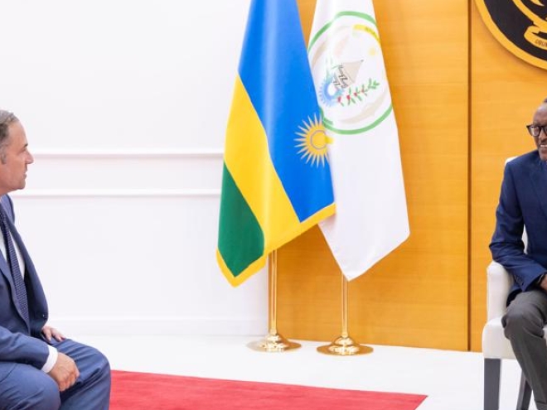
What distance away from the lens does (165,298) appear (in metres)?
5.98

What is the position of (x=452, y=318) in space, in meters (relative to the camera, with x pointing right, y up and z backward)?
(0.99, -0.63, -5.33)

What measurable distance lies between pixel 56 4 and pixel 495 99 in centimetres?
277

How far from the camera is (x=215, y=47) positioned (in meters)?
5.87

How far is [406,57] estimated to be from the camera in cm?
540

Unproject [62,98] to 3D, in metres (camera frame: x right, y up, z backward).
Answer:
(-1.32, 0.67, -6.04)

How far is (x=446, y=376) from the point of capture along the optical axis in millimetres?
4697

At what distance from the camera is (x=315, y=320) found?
5.64 m

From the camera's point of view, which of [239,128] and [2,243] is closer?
[2,243]

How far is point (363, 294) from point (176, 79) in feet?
5.71

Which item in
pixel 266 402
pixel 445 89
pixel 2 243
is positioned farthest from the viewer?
pixel 445 89

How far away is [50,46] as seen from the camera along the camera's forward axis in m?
6.05

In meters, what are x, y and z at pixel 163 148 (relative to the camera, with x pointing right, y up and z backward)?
(-0.68, 0.35, -5.95)

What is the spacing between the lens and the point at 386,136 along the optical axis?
5198 millimetres

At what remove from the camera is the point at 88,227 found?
604cm

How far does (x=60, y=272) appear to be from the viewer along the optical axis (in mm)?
6068

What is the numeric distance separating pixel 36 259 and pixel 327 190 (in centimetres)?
202

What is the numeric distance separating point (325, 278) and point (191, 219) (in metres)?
0.94

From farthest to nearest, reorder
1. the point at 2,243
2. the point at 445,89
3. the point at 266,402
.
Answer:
the point at 445,89
the point at 266,402
the point at 2,243

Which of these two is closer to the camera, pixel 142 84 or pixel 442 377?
pixel 442 377

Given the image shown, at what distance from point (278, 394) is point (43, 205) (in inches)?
95.9

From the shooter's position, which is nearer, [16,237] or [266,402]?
[16,237]

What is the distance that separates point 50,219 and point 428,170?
239cm
